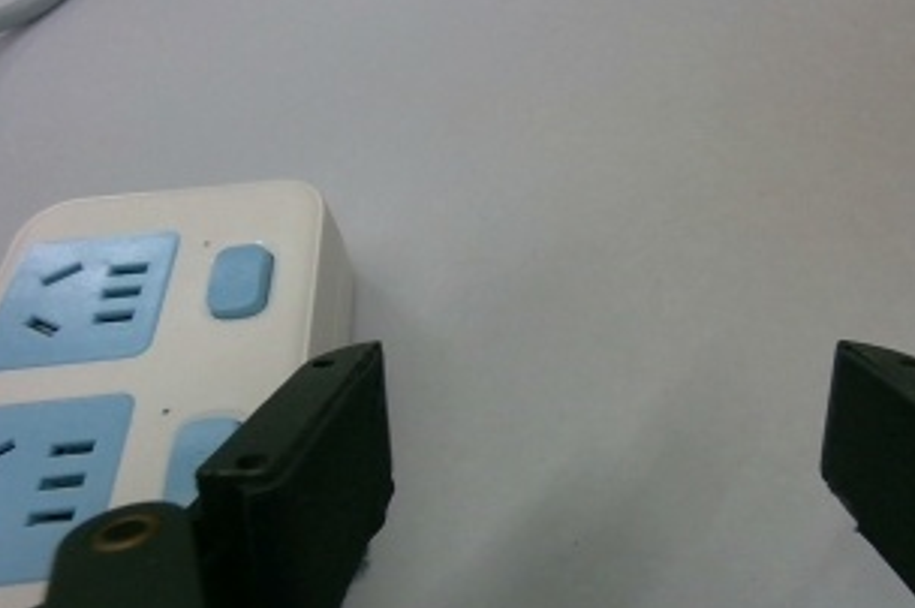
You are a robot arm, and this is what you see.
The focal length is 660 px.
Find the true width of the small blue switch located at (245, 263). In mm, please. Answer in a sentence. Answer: To fit around the small blue switch located at (245, 263), the fingers should spread 12 millimetres.
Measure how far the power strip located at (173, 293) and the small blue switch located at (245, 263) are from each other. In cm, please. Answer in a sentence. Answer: The distance from the power strip located at (173, 293) to the small blue switch located at (245, 263) is 1.6 centimetres.
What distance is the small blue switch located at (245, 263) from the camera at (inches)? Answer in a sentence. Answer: The small blue switch located at (245, 263) is at a depth of 5.5 inches.
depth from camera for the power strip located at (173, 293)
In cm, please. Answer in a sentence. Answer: Along the camera's viewing axis, the power strip located at (173, 293) is 13.8 centimetres out.
